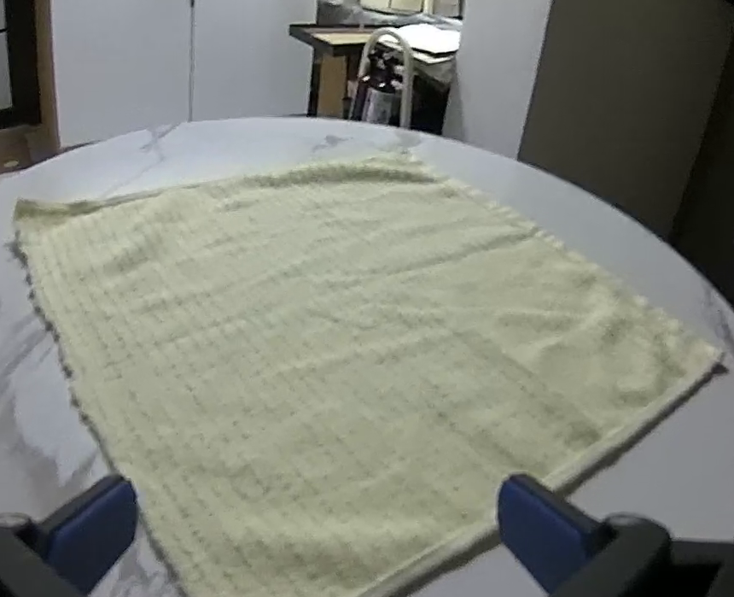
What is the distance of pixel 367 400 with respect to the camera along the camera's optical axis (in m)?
0.292

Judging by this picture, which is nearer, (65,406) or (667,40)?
(65,406)

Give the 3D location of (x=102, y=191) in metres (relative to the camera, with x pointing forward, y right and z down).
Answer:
(0.439, -0.196, -0.082)

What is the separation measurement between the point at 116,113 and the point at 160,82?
0.603ft

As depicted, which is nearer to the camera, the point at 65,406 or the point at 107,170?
the point at 65,406

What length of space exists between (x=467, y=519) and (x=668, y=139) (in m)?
1.733

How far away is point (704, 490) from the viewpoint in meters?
0.271

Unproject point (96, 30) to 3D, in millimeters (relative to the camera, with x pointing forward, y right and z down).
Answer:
(1770, -854, -882)

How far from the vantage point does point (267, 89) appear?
2252 mm

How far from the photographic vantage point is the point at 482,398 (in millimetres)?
304

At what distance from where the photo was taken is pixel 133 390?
27.7 cm

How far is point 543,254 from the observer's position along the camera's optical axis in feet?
1.405

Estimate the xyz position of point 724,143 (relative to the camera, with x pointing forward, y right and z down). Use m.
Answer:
(1.690, 1.112, -0.491)

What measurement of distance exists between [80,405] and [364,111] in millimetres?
1325

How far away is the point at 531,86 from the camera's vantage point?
4.064ft

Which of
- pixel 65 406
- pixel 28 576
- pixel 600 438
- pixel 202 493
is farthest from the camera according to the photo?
pixel 600 438

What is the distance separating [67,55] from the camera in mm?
1764

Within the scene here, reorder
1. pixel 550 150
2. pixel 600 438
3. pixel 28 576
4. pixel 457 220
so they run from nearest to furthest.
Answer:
pixel 28 576, pixel 600 438, pixel 457 220, pixel 550 150

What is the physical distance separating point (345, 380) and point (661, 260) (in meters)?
0.309

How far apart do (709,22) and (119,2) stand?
1.785 metres

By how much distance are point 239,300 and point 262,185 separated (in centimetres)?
14.6

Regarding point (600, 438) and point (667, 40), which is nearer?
point (600, 438)

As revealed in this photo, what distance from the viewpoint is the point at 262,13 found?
80.81 inches
